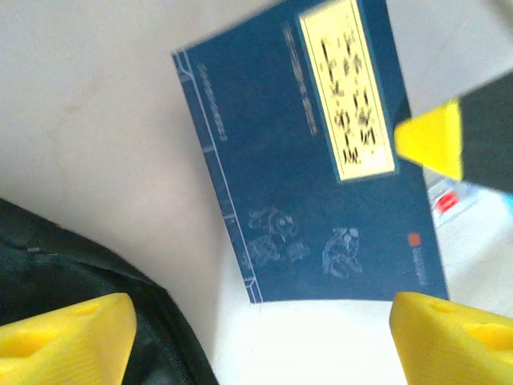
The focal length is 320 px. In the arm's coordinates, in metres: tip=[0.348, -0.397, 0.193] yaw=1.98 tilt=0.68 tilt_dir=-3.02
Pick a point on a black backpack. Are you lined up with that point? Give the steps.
Black backpack: at (66, 277)
Spot straight below the gripper: (217, 269)
Offset right in the picture ≈ -0.095 m
Offset up in the picture ≈ 0.001 m
Picture right, in the arm's axes = (cos(yaw), sin(yaw)) = (cos(1.98), sin(1.98)) = (-0.398, 0.917)
Picture up, in the arm's axes = (-sin(yaw), cos(yaw)) = (-0.917, -0.398)
Move = offset right × picture right + offset up × picture up = -0.095 × (-0.398, 0.917) + 0.001 × (-0.917, -0.398) = (0.037, -0.088) m
Target = tip + move = (0.348, -0.397) + (0.037, -0.088) = (0.385, -0.485) m
Length of the move = √(0.037² + (-0.088)²) = 0.095 m
Lined up (within 0.02 m)? 0.095 ≥ 0.02, so no
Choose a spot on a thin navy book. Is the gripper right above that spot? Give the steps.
Thin navy book: at (313, 177)
Spot straight below the gripper: (217, 269)
Offset right in the picture ≈ 0.049 m
Offset up in the picture ≈ 0.058 m
Picture right, in the arm's axes = (cos(yaw), sin(yaw)) = (cos(1.98), sin(1.98)) = (-0.398, 0.917)
Picture up, in the arm's axes = (-sin(yaw), cos(yaw)) = (-0.917, -0.398)
Move = offset right × picture right + offset up × picture up = 0.049 × (-0.398, 0.917) + 0.058 × (-0.917, -0.398) = (-0.073, 0.022) m
Target = tip + move = (0.348, -0.397) + (-0.073, 0.022) = (0.275, -0.375) m
Length of the move = √((-0.073)² + 0.022²) = 0.076 m
Lined up (within 0.02 m)? 0.076 ≥ 0.02, so no
